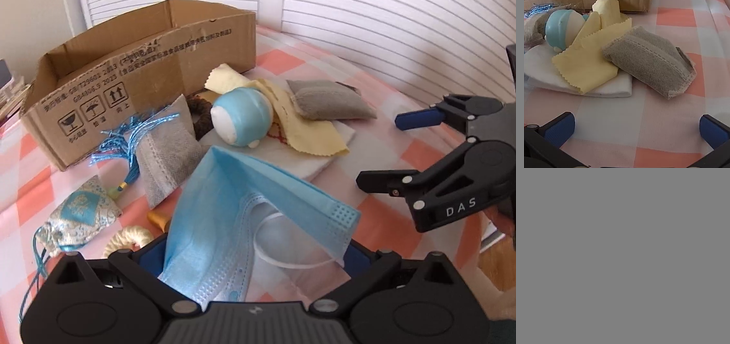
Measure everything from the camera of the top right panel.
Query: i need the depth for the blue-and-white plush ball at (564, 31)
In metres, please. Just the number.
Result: 0.182
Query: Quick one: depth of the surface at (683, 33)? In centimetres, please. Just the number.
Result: 22.8
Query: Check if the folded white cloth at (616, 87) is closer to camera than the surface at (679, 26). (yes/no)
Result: Yes.
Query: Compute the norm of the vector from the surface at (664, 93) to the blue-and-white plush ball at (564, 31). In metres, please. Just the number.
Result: 0.113
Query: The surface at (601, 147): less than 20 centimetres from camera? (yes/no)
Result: Yes.
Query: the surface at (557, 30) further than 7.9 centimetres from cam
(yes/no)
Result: Yes.
